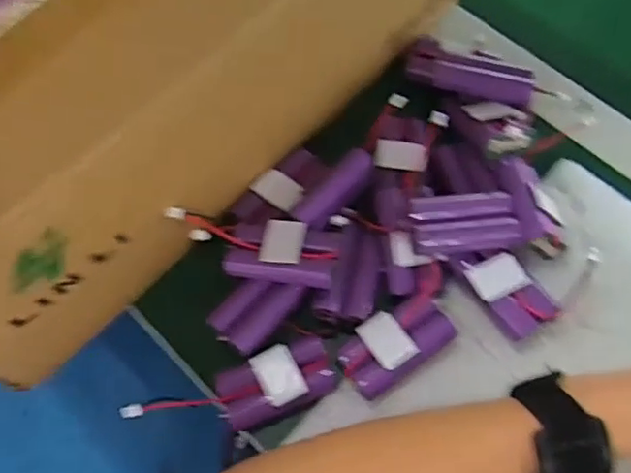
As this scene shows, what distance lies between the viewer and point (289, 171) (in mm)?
404

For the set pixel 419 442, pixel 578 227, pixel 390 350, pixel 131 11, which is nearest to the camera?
pixel 131 11

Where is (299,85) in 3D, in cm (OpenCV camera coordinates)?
(-1.0, -9.1, 36.5)

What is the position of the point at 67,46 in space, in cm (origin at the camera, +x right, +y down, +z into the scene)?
(-7.0, -5.4, 16.9)

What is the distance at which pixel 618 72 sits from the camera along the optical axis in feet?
2.157

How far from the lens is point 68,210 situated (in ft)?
0.856

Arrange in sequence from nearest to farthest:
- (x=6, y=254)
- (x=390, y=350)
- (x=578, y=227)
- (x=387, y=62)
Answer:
(x=6, y=254) → (x=390, y=350) → (x=578, y=227) → (x=387, y=62)

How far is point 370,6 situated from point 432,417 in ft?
0.812

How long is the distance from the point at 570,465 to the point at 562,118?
0.251 m

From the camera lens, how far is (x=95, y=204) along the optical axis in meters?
0.275

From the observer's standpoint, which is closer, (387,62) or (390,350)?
(390,350)

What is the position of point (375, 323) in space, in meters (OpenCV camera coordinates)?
(0.035, 0.050, 0.348)

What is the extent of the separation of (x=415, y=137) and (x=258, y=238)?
0.137 meters

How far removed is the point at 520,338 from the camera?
35.1cm

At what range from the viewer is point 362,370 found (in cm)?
34.5

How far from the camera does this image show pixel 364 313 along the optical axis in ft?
1.173

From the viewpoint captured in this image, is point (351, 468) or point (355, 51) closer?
point (351, 468)

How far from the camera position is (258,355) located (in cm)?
35.0

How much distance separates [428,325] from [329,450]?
8.9cm

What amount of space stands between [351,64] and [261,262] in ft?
0.497

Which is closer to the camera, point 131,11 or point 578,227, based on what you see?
point 131,11

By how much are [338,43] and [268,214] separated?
0.383 ft

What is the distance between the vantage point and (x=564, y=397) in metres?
0.286
